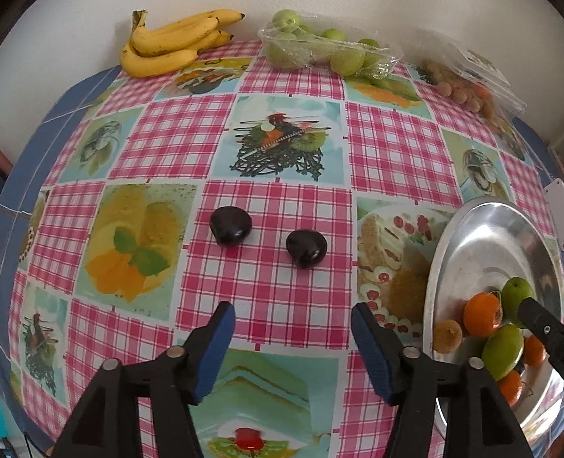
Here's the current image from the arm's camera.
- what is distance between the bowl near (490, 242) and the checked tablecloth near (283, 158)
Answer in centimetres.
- 21.7 centimeters
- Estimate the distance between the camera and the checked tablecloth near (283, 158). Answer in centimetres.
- 19.9 centimeters
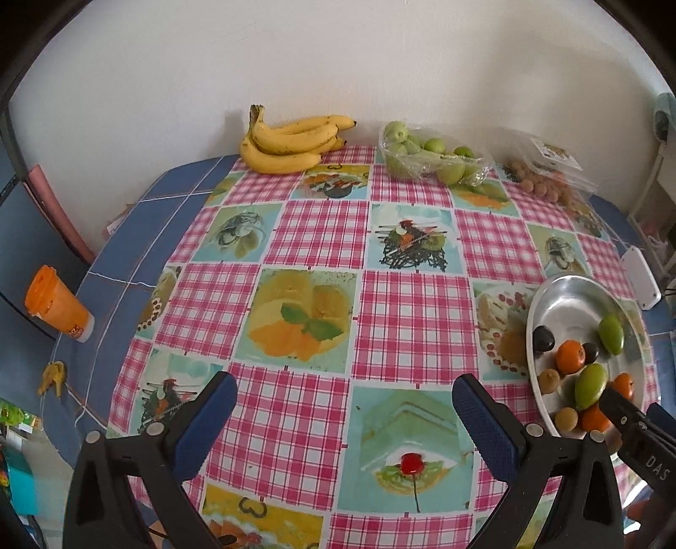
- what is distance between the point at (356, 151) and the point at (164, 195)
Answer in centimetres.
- 42.8 centimeters
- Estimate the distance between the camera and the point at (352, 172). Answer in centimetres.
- 40.3 centimeters
